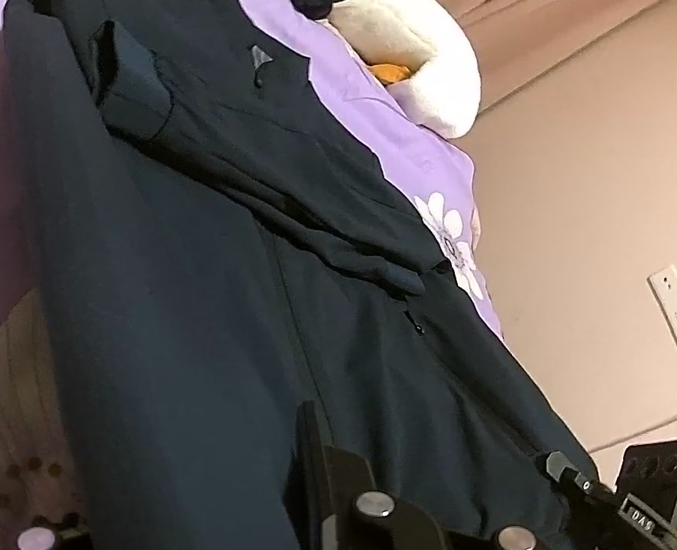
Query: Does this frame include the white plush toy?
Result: yes
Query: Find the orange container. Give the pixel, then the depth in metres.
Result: no orange container in this image
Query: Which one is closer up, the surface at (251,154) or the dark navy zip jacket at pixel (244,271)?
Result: the dark navy zip jacket at pixel (244,271)
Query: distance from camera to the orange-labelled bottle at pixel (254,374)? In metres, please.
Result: not in frame
